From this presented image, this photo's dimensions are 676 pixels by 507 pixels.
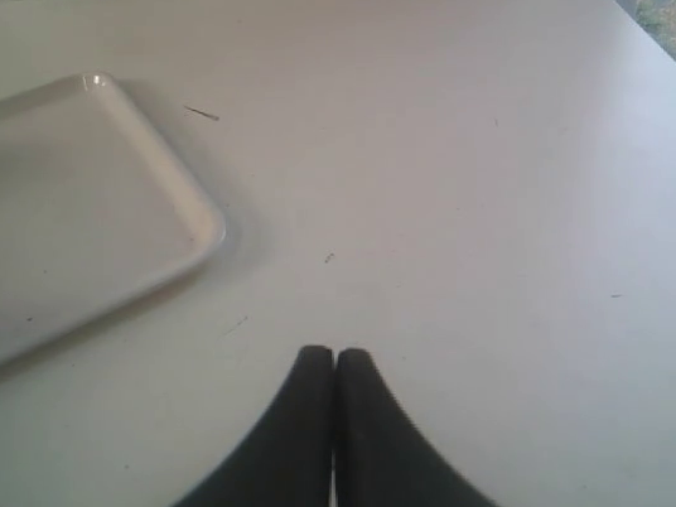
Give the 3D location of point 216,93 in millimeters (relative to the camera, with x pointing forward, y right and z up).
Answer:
(470, -93, 122)

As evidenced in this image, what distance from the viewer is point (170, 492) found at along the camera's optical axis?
25.0 centimetres

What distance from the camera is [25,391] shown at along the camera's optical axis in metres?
0.293

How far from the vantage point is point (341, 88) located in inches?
17.98

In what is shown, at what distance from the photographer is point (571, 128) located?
392 millimetres

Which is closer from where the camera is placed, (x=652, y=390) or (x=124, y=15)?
(x=652, y=390)

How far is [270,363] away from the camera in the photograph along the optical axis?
28.8 centimetres

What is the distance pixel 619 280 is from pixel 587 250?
2.3 cm

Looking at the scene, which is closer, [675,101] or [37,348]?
[37,348]

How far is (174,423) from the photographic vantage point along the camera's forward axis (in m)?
0.272

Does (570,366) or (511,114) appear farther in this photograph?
(511,114)

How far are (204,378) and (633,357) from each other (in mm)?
188

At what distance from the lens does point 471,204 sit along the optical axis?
351mm

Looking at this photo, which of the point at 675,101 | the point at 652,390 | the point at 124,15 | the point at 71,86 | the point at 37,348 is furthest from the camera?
the point at 124,15

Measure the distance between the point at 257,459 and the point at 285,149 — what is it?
1.132ft

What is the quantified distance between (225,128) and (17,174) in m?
0.142

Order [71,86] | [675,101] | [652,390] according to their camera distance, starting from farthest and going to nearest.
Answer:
[71,86] > [675,101] > [652,390]

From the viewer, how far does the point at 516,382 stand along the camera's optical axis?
0.883ft

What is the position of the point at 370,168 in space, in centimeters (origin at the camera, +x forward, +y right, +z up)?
(38.5, 2.0, 5.3)

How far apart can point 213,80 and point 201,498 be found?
45.4 centimetres

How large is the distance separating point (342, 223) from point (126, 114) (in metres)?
0.213

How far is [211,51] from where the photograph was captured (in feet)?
1.714

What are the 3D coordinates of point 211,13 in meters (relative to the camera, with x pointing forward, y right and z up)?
(0.578, -0.119, 0.227)
